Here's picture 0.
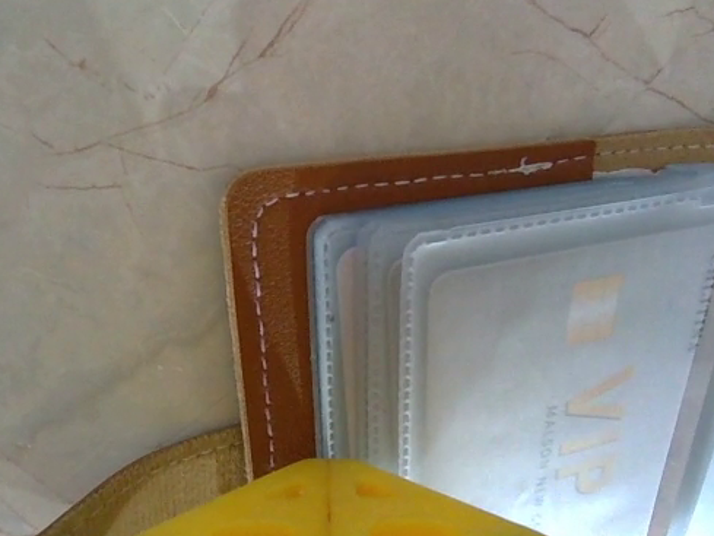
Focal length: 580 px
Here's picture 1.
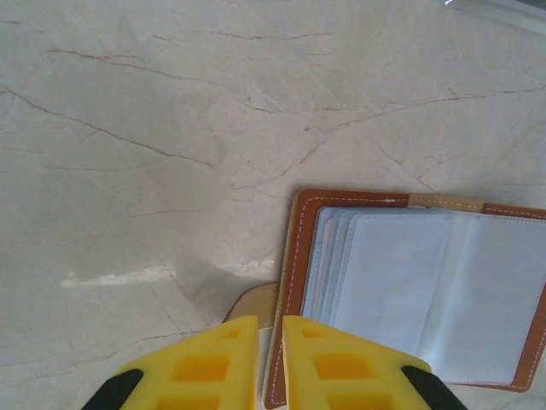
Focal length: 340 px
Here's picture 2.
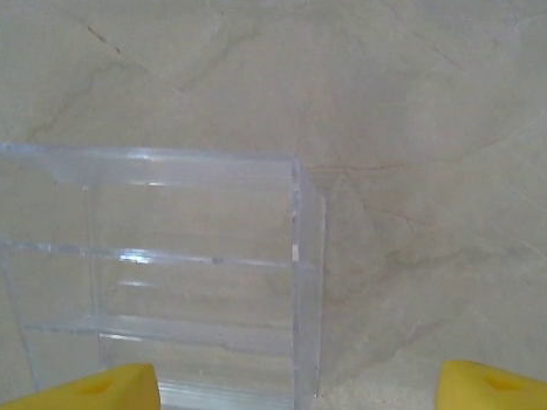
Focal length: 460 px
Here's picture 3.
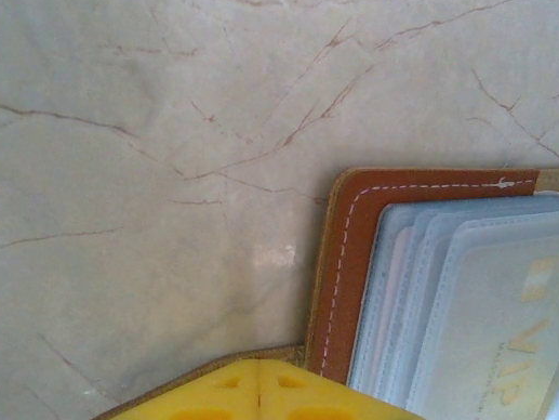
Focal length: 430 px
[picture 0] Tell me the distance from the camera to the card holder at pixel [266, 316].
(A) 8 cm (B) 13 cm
A

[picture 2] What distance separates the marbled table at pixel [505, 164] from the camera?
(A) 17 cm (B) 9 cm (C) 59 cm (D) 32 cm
A

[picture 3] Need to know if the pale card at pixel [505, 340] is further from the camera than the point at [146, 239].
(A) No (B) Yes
B

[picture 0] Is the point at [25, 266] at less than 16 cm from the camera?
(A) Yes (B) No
A

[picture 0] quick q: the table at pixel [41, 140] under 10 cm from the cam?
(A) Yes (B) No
A

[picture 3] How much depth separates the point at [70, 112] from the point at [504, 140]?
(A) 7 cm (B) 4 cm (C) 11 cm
B

